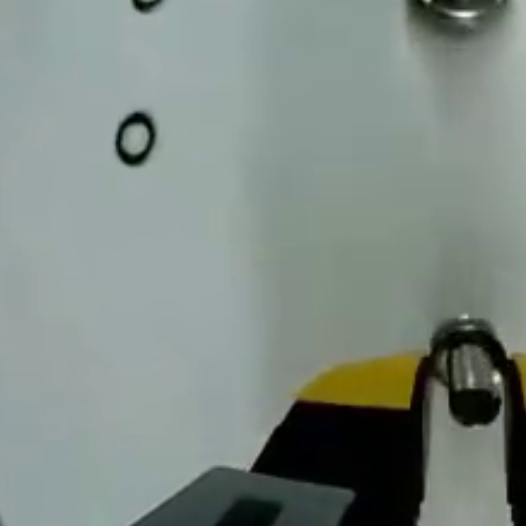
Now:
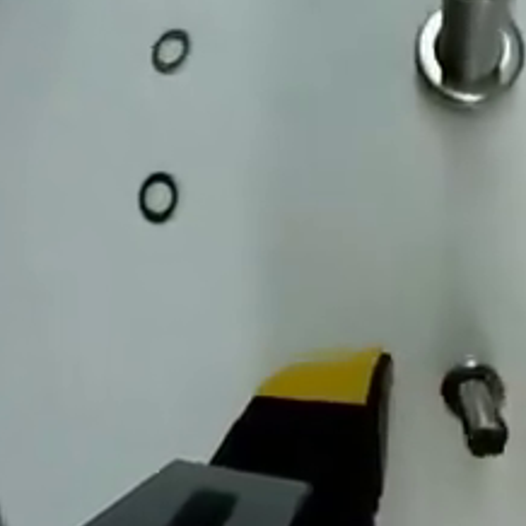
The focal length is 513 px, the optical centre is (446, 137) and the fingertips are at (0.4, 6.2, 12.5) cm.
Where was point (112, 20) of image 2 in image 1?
out of view
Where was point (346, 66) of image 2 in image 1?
out of view
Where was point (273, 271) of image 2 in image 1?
[254, 214]
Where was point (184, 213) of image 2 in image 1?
[162, 154]
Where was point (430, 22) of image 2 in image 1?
out of view
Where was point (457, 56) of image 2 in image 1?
out of view
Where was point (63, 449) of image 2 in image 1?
[53, 422]
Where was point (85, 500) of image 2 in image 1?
[76, 478]
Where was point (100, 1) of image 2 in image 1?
out of view
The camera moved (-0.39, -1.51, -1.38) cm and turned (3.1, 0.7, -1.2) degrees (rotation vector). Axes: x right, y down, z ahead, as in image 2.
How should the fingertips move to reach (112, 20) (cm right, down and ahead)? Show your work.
Same point in image 1: out of view, so can't triangulate
Estimated depth ≈ 19.1 cm
Right of the camera ≈ -15.1 cm
Down from the camera ≈ -5.3 cm
From the fingertips = (right, down, depth) − fingertips = (-15.1, -5.3, 19.1) − (0.4, 6.2, 12.5) = (-15.5, -11.5, 6.6) cm
Between the fingers? no
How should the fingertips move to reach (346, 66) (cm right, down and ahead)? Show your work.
Same point in image 1: out of view, so can't triangulate
Estimated depth ≈ 18.5 cm
Right of the camera = (x − centre x) × depth / focal length = (346 − 446) × 18.5 / 513 = -3.6 cm
Down from the camera = (y − centre y) × depth / focal length = (66 − 137) × 18.5 / 513 = -2.6 cm
From the fingertips = (right, down, depth) − fingertips = (-3.6, -2.6, 18.5) − (0.4, 6.2, 12.5) = (-4.0, -8.8, 6.0) cm
Between the fingers? no
